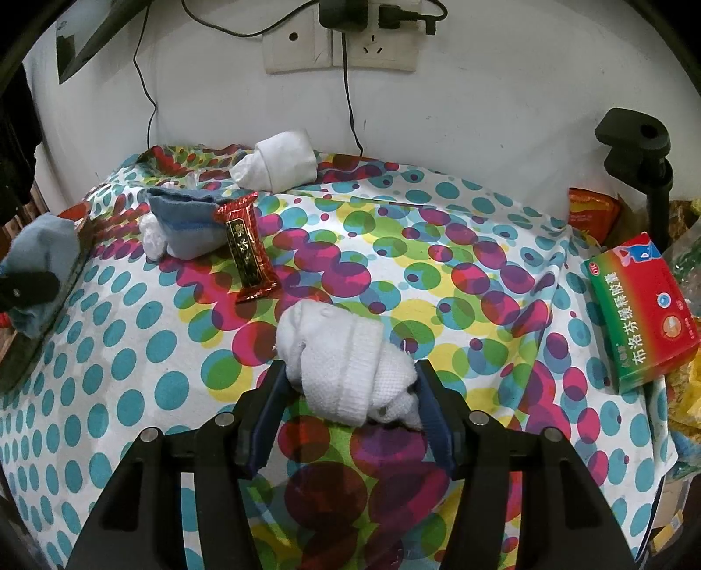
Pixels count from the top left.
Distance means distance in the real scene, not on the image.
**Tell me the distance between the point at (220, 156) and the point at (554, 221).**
I'd say 43.3 centimetres.

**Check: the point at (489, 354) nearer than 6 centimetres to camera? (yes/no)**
no

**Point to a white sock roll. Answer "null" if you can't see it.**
(346, 360)

